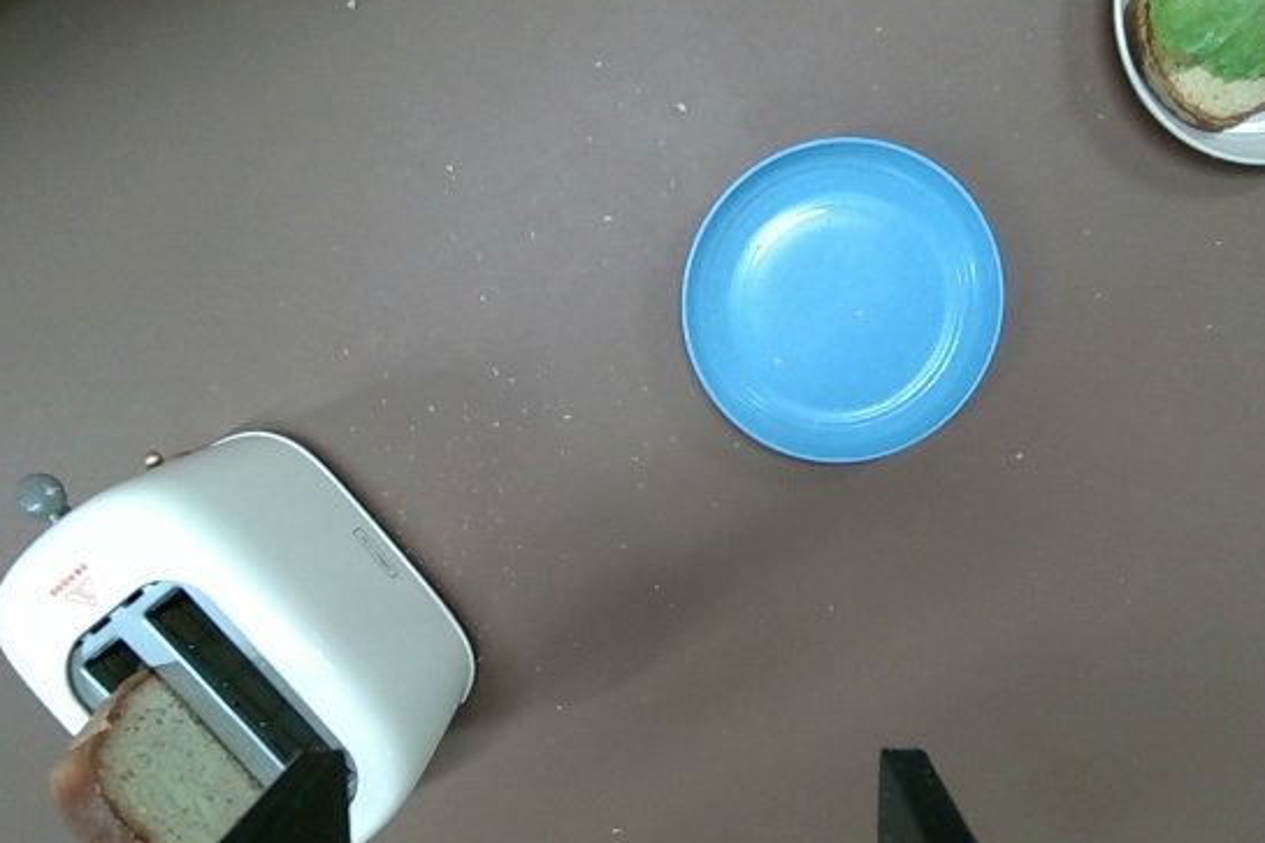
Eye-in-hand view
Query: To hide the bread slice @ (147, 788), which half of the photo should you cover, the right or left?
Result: left
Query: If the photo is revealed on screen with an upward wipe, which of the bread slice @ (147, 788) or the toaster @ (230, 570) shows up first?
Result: the bread slice
